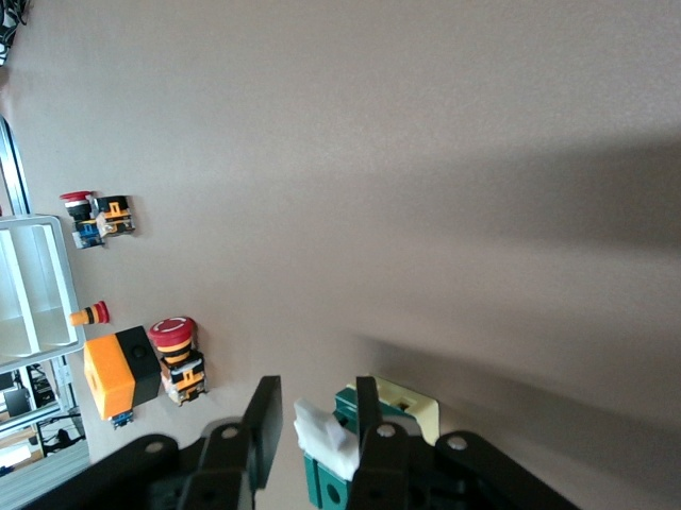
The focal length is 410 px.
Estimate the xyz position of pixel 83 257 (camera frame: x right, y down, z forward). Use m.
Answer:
(-0.449, 0.002, 0.705)

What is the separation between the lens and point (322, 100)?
19.7 cm

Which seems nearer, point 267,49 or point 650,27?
point 650,27

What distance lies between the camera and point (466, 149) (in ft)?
0.49

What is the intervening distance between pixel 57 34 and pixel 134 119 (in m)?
0.28

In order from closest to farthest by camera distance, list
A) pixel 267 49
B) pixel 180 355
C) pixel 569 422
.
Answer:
pixel 569 422 → pixel 267 49 → pixel 180 355

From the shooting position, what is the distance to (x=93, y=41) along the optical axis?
433mm

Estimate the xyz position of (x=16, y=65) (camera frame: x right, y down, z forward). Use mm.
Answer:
(-636, -373, 795)

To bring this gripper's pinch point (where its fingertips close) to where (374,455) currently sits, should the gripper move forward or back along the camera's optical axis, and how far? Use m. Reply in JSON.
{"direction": "back", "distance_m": 0.058}

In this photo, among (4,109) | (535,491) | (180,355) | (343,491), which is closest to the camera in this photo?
(535,491)

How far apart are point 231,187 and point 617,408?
0.24 m

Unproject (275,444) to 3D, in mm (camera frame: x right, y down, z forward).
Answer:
(-25, 70, 152)

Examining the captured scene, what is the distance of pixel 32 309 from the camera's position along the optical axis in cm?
80.7

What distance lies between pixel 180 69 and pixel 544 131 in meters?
0.27

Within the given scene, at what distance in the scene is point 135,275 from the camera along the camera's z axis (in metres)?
0.49

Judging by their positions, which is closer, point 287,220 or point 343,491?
point 343,491

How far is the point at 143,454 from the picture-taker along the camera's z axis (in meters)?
0.10

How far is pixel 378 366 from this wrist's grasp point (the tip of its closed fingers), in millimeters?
52

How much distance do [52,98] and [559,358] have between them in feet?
2.52

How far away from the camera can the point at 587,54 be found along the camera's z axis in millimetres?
115

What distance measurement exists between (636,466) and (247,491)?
119 millimetres

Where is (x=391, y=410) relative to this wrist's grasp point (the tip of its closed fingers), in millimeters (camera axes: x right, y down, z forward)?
(31, 7, 15)

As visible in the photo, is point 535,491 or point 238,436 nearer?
point 535,491

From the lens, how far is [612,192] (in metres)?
0.12

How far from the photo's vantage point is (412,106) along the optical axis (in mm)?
161

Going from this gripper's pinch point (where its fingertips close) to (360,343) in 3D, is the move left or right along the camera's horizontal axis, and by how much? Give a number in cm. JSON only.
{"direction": "right", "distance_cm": 1.9}

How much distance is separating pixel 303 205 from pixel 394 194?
6.4 centimetres
